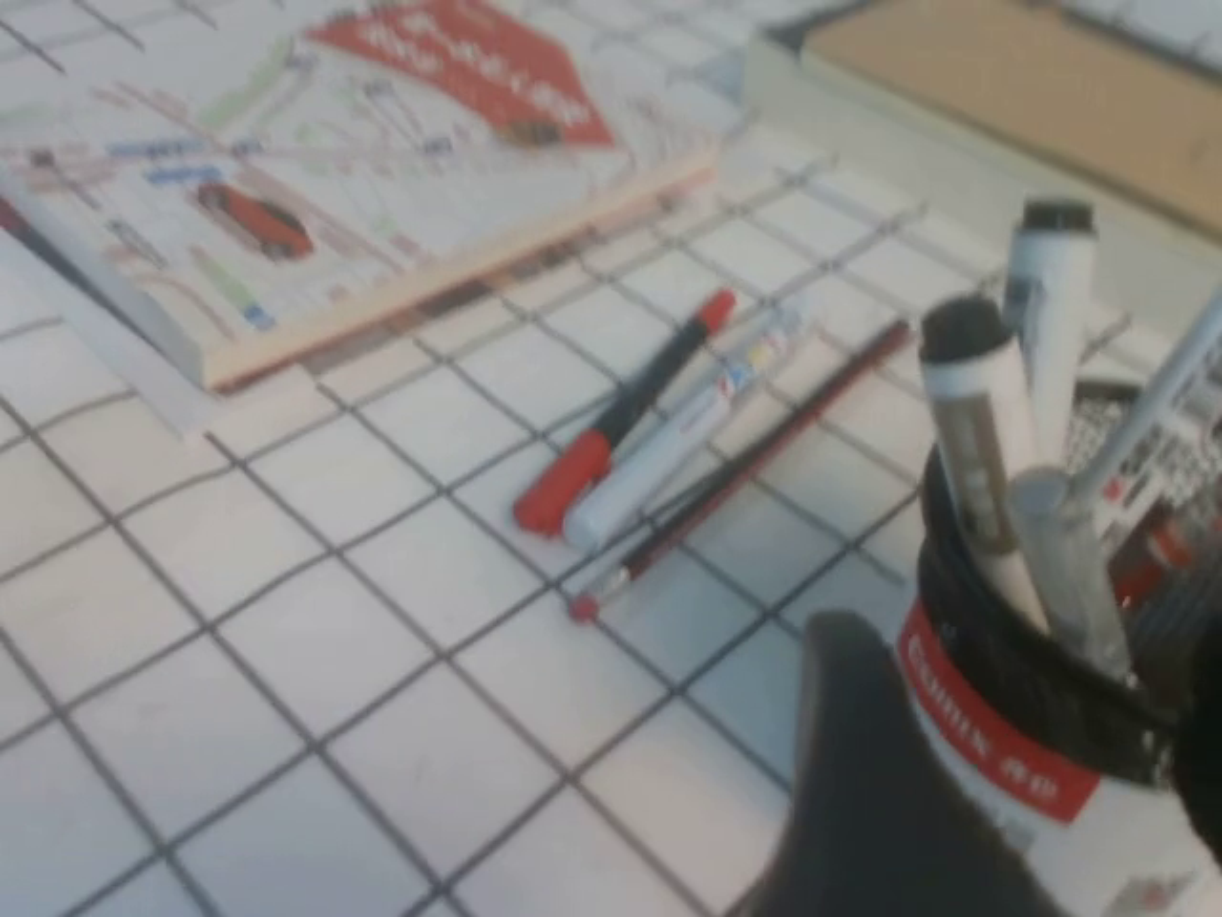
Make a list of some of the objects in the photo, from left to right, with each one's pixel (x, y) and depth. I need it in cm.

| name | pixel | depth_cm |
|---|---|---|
| red and black pen | [541, 509] | 33.3 |
| white marker | [631, 484] | 34.3 |
| white marker | [974, 383] | 19.7 |
| white marker | [1054, 245] | 21.8 |
| black mesh pen holder | [1108, 726] | 19.8 |
| white marker | [1184, 383] | 23.1 |

